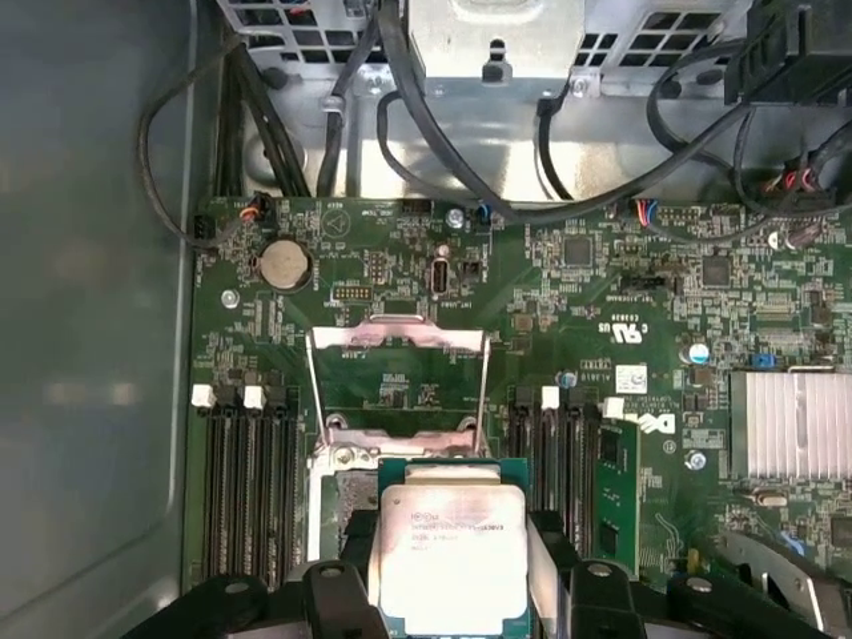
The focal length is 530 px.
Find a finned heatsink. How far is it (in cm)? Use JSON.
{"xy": [792, 424], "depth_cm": 20.6}
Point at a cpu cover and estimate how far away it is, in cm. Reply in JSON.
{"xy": [360, 336], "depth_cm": 22.0}
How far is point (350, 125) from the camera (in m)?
0.24
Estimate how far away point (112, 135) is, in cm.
16.9
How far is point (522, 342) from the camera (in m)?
0.22
